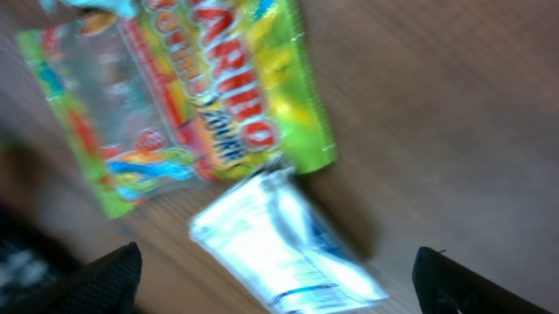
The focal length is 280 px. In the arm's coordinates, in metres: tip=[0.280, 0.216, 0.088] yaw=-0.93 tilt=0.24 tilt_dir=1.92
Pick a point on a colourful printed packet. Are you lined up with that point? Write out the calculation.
Colourful printed packet: pixel (177, 84)
Going straight down, the gripper lands at: (310, 164)
Gap right in the picture ~ -0.078 m
Gap up in the picture ~ 0.047 m
Picture right, in the arm's axes = (cos(yaw), sin(yaw)) = (cos(-0.93), sin(-0.93)) = (0.598, -0.802)
Picture up, in the arm's axes = (-sin(yaw), cos(yaw)) = (0.802, 0.598)
Move = gap right * picture right + gap up * picture up = -0.078 * (0.598, -0.802) + 0.047 * (0.802, 0.598) = (-0.009, 0.091) m
Target = tip + move = (0.280, 0.216) + (-0.009, 0.091) = (0.271, 0.307) m
Distance to move = sqrt((-0.009)**2 + 0.091**2) = 0.091 m
Lined up (within 0.02 m)? 0.091 >= 0.02, so no
